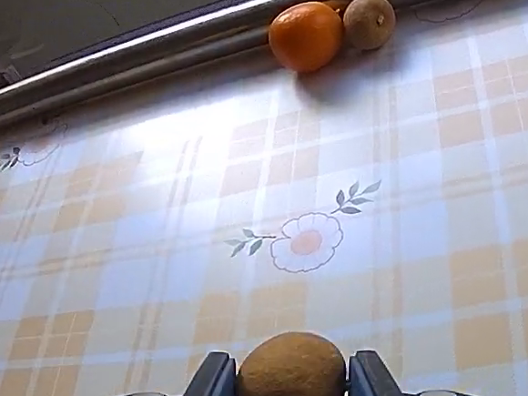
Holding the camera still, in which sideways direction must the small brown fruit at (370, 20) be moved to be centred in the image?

left

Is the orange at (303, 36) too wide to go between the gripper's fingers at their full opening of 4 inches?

nope

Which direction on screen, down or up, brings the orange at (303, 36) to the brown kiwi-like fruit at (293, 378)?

down

